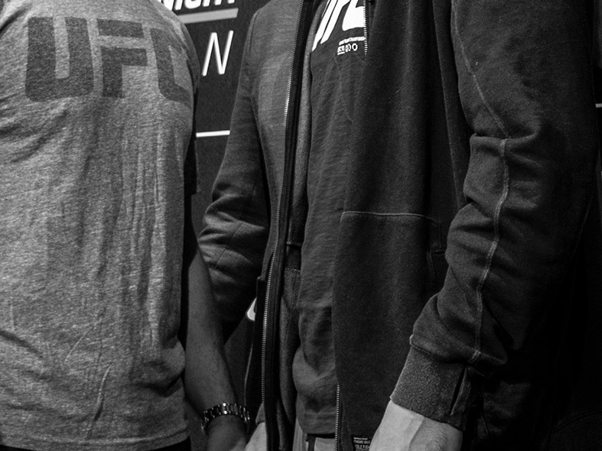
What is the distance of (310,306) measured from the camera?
1.89m

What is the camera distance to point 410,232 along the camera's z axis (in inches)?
68.1

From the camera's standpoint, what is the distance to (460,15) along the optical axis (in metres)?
1.67

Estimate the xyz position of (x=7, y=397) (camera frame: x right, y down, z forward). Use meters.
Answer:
(-0.36, 0.21, 1.93)

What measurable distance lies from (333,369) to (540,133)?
0.43m

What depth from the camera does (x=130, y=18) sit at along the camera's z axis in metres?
2.12

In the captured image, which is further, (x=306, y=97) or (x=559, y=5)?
(x=306, y=97)

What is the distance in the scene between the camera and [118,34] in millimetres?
2090

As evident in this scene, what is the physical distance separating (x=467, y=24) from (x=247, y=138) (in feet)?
3.22

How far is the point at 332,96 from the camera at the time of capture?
6.15 ft

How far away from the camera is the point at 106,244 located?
79.5 inches

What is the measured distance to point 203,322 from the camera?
87.2 inches

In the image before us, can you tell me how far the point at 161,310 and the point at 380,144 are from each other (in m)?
0.46

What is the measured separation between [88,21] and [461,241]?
26.7 inches

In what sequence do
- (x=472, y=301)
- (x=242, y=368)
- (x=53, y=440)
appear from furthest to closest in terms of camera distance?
(x=242, y=368) > (x=53, y=440) > (x=472, y=301)

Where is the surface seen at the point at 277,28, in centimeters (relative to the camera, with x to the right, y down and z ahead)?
(-4, -34, 269)

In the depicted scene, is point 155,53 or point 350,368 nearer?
point 350,368

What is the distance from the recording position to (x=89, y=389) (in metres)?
1.97

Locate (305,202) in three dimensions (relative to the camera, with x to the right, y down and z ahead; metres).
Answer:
(0.01, -0.03, 1.95)

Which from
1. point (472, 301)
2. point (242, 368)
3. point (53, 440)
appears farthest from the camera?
point (242, 368)

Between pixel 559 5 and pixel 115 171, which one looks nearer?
pixel 559 5

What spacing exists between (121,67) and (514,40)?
24.9 inches

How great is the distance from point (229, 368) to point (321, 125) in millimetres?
500
